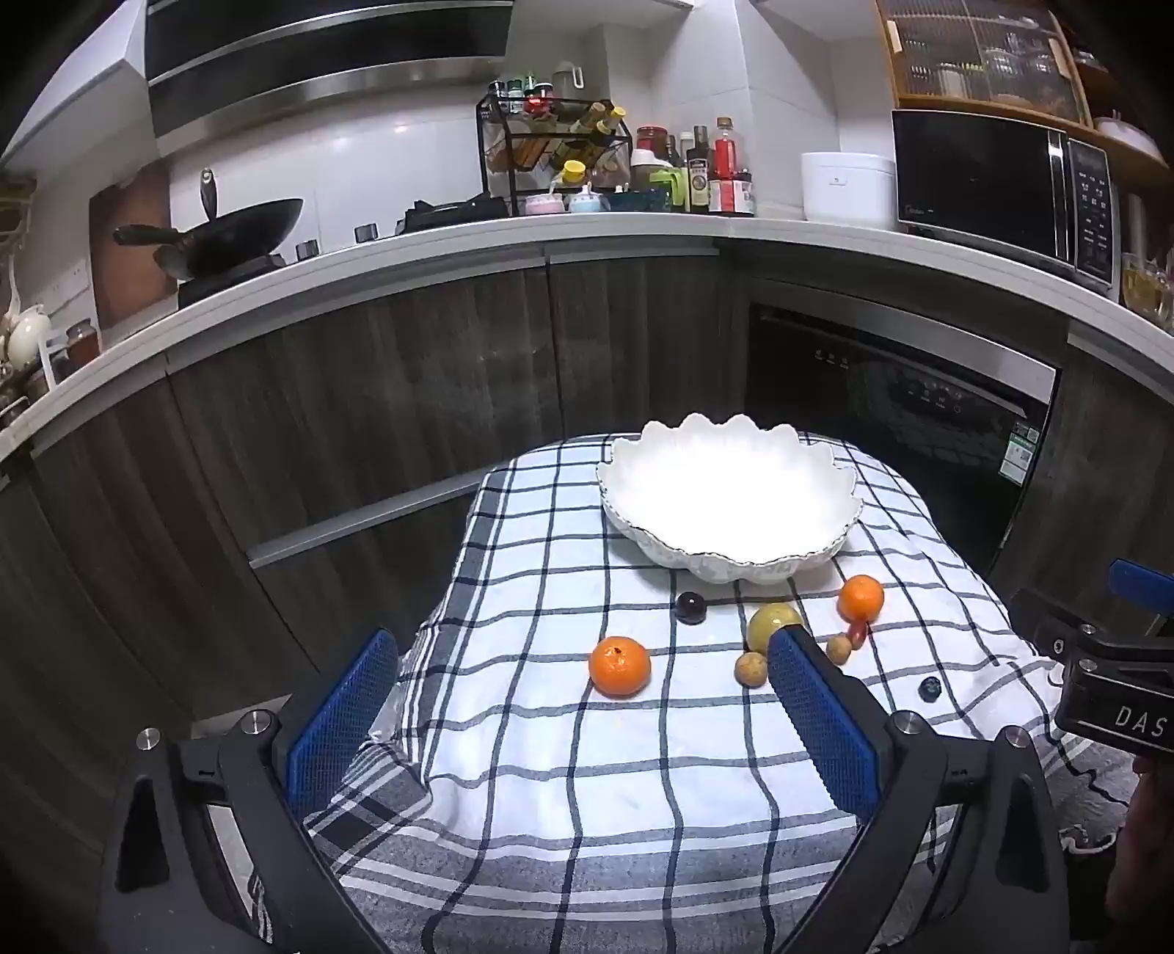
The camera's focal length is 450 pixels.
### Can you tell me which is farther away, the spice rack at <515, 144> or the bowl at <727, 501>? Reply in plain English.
Out of the spice rack at <515, 144> and the bowl at <727, 501>, the one further from the camera is the spice rack.

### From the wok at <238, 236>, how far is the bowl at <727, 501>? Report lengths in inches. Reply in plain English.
Between the wok at <238, 236> and the bowl at <727, 501>, the distance is 33.8 in.

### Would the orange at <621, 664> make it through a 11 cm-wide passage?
Yes

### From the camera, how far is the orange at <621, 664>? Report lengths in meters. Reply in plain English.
The orange at <621, 664> lies at roughly 0.308 m from the camera.

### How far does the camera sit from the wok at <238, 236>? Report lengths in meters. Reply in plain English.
Along the camera's viewing axis, the wok at <238, 236> is 0.484 m out.

